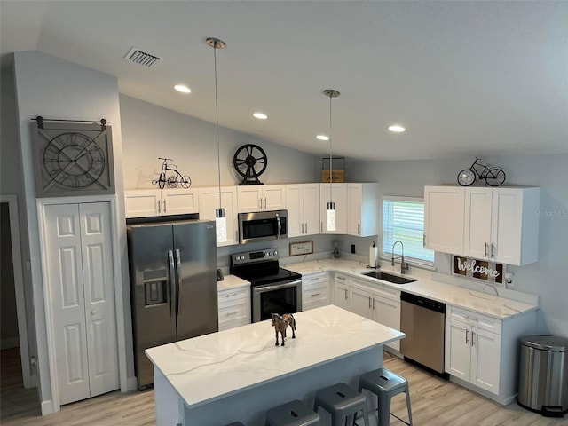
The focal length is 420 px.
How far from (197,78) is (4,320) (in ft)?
14.2

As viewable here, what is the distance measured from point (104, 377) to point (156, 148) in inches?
103

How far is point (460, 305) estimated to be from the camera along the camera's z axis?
4312 millimetres

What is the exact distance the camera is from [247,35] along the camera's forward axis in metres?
2.67

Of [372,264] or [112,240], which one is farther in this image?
[372,264]

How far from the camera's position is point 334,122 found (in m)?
4.38

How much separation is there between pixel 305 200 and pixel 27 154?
341 centimetres

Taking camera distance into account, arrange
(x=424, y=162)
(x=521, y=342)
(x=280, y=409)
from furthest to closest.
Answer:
(x=424, y=162), (x=521, y=342), (x=280, y=409)

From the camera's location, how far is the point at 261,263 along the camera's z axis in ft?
19.6

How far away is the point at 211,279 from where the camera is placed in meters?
4.76

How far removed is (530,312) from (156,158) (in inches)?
175

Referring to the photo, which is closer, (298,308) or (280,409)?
(280,409)

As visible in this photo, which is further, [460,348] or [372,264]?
[372,264]

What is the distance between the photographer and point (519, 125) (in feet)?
11.4

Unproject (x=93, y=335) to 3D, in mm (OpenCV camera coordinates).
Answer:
(-1918, 1238, 4242)

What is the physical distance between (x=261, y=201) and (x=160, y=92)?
6.12 ft

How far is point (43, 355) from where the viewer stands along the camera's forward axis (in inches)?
157

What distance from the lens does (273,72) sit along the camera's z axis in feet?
10.6

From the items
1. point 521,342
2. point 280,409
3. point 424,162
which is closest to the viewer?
point 280,409

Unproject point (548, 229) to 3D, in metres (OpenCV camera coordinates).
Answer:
(2.61, 0.16, 4.16)

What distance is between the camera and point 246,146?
5711 mm

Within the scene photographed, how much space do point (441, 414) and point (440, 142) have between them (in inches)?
104

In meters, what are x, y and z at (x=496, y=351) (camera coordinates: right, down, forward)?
(2.04, 1.33, 4.04)
